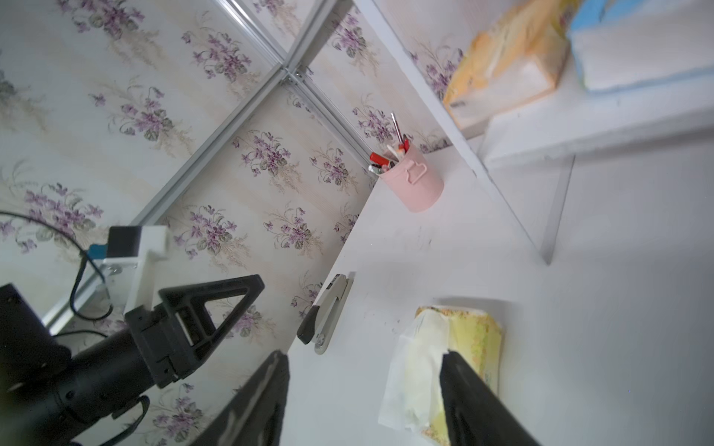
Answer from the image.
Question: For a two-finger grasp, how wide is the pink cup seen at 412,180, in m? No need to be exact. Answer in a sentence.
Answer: To grasp the pink cup seen at 412,180, the gripper must open about 0.11 m.

